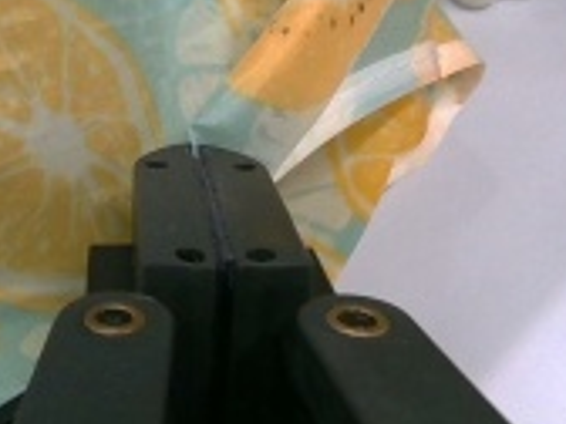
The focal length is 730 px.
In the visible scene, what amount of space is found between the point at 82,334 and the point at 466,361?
0.14m

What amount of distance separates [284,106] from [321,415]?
0.07 metres

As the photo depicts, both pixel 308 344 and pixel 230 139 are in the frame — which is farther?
pixel 230 139

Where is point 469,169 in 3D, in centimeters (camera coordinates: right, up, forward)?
(5.2, 1.2, 22.4)

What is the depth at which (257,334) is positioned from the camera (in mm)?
86

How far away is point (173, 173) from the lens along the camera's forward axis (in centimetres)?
11.2

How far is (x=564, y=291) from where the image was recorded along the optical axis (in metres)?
0.21

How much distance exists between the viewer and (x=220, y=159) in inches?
4.68

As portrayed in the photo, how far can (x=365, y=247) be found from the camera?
8.11 inches

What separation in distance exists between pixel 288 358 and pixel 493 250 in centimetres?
14.0

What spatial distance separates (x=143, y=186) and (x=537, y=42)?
0.19 m

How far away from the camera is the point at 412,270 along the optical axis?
0.669ft

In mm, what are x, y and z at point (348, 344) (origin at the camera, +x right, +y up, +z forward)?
(6, -13, 75)

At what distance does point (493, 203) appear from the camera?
0.22 metres

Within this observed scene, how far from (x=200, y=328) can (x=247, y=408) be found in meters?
0.01

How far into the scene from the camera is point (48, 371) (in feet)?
0.21

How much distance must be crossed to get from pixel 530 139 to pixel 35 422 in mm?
200

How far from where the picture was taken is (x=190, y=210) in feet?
0.32

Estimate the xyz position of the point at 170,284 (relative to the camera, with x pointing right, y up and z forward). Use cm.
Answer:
(-1.3, -0.8, 8.5)
